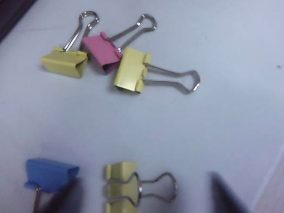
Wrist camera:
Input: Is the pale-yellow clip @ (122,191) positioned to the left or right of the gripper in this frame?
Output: left
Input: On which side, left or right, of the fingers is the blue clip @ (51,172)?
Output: left
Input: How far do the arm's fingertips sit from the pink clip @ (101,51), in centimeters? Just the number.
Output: 8.5
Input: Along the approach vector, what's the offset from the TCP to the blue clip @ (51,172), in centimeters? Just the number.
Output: 2.6
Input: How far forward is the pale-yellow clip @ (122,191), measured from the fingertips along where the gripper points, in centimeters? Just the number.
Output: 1.8
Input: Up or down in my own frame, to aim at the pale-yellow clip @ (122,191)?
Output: down
